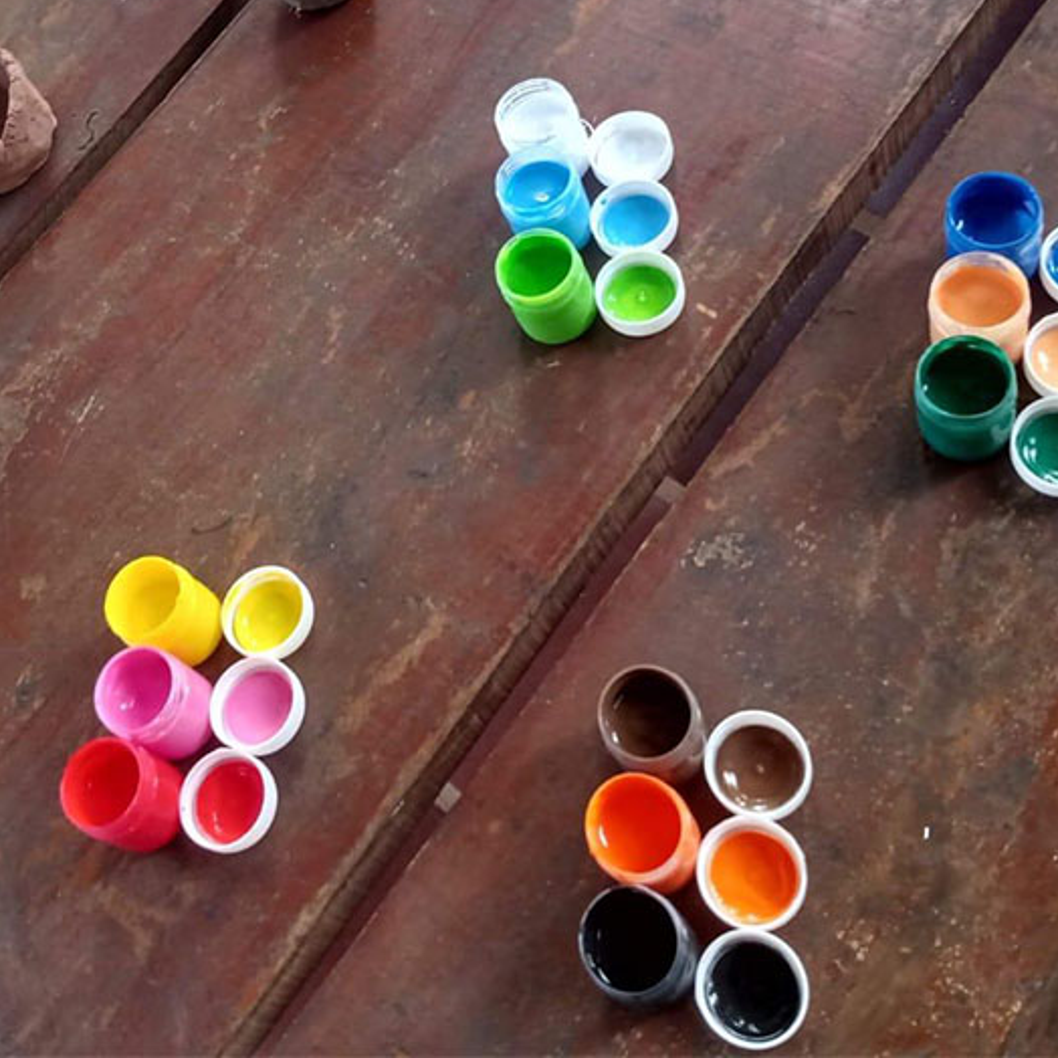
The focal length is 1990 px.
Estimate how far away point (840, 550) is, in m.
0.61
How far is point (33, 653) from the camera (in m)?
0.65
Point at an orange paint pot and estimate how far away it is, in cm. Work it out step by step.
Position in the image: (643, 832)
Edge pixels: (602, 786), (683, 885)
Size in the image = sqrt((683 - 602)**2 + (885 - 786)**2) = 128 px
Actual size ~ 3.8 cm
Distance = focal length * actual size / size in the image = 1990 * 3.8 / 128 = 59.1 cm
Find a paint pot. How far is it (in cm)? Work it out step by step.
Position in the image: (966, 396)
Edge pixels: (960, 338), (970, 459)
Size in the image = sqrt((970 - 960)**2 + (459 - 338)**2) = 121 px
Actual size ~ 3.8 cm
Distance = focal length * actual size / size in the image = 1990 * 3.8 / 121 = 62.5 cm
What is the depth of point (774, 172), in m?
0.68
